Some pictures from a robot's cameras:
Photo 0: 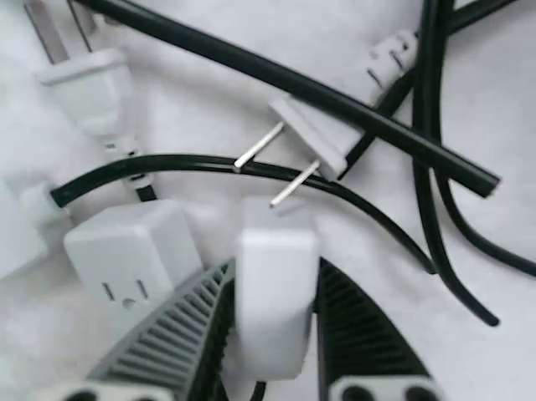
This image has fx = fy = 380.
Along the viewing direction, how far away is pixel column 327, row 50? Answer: about 104mm
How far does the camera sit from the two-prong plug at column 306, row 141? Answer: about 91mm
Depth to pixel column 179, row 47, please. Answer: about 87mm
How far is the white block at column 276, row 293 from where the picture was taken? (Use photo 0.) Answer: about 100mm
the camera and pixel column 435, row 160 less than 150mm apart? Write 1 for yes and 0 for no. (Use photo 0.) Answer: 1
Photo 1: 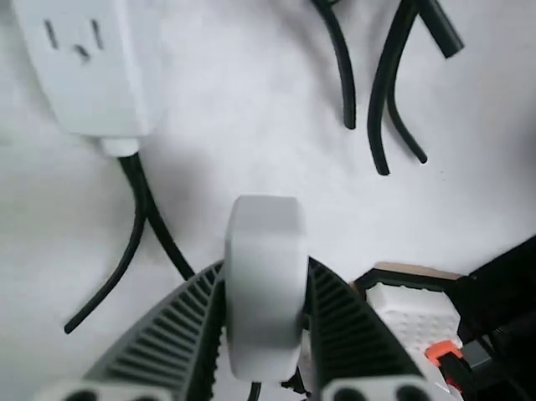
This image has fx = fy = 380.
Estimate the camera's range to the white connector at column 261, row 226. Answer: about 101mm
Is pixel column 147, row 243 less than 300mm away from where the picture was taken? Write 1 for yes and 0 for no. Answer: 1
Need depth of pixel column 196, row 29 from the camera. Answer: about 121mm
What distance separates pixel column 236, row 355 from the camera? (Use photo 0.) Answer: about 144mm
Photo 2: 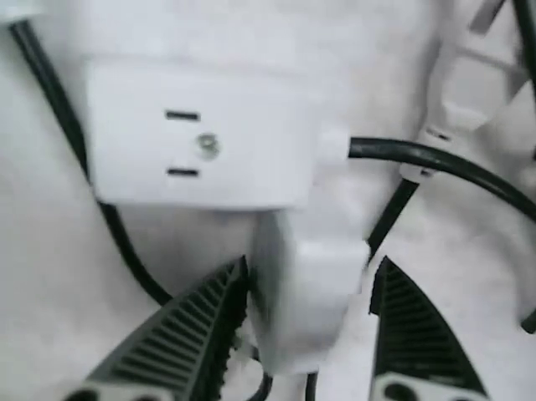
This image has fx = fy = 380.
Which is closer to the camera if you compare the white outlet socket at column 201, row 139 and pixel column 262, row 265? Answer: the white outlet socket at column 201, row 139
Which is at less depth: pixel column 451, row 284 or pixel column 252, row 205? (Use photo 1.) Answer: pixel column 252, row 205
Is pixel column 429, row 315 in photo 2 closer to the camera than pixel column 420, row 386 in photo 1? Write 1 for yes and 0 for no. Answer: 0
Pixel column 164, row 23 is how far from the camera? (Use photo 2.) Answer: about 87mm
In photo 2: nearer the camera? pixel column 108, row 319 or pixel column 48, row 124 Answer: pixel column 48, row 124
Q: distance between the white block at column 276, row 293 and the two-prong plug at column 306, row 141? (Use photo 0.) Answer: about 41mm
